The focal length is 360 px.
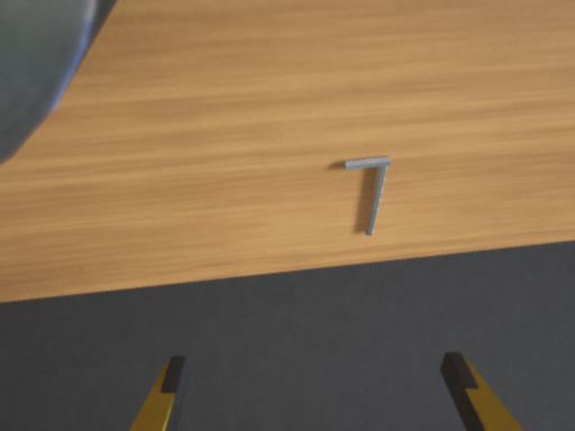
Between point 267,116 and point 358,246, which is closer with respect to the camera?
point 267,116

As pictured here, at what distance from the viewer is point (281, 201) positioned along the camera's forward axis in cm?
19.1

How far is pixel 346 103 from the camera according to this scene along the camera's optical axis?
0.153 m

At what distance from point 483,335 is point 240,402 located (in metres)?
0.323

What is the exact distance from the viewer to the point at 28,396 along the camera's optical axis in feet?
1.391

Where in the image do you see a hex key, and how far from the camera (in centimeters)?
(377, 184), 18.5 centimeters

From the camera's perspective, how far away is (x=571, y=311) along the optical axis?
496mm

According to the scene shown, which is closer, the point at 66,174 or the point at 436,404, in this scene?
the point at 66,174

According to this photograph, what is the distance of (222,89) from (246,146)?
29 millimetres

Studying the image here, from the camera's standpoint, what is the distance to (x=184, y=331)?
1.568 feet

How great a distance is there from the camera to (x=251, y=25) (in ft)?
0.410

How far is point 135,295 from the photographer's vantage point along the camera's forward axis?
1.688 feet

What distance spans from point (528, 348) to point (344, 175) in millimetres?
438

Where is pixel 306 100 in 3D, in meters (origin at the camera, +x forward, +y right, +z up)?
(0.149, 0.008, 0.048)

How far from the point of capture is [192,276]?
0.231m

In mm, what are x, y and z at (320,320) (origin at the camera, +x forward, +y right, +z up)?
(488, 45, -143)

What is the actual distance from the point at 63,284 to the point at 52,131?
115mm

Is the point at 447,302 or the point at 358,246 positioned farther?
the point at 447,302
